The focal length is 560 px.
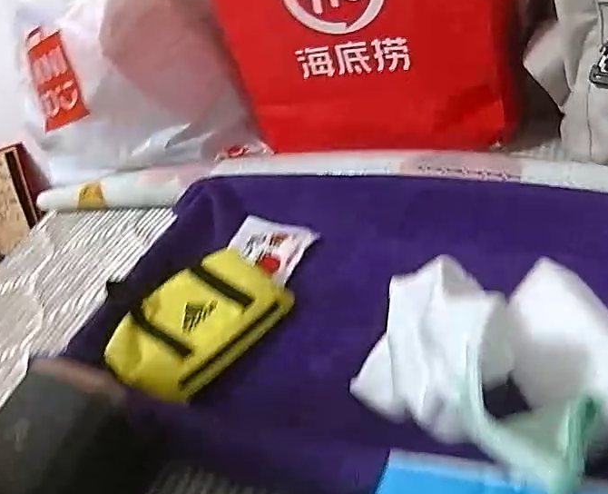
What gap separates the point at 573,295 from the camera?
0.218 metres

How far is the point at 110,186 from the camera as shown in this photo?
53.1 centimetres

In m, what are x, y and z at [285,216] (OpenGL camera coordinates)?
(-0.014, 0.022, -0.410)

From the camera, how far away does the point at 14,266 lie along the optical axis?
0.547 m

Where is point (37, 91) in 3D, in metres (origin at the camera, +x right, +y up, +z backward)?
(-0.272, 0.170, -0.515)

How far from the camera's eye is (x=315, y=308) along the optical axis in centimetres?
33.8

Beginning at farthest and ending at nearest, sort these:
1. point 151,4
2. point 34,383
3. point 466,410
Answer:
point 151,4, point 34,383, point 466,410

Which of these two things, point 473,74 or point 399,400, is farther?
point 473,74

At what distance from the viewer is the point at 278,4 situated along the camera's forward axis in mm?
426

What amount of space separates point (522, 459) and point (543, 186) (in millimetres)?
221

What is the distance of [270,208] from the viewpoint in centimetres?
41.6

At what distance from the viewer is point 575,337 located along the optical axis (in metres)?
0.207

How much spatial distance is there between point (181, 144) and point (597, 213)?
36.0 cm

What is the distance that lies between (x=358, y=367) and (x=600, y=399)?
0.132m

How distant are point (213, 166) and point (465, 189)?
218 mm

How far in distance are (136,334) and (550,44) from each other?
0.349 metres

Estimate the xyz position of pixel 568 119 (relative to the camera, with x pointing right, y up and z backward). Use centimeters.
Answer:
(18.7, 10.1, -37.1)

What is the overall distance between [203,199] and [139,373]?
0.170m

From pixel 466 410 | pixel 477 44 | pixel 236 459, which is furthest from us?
pixel 477 44

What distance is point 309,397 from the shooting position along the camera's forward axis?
281 millimetres

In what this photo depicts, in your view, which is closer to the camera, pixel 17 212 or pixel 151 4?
pixel 151 4

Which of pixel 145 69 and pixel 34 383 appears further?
pixel 145 69

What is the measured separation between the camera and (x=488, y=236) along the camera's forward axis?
0.333 m
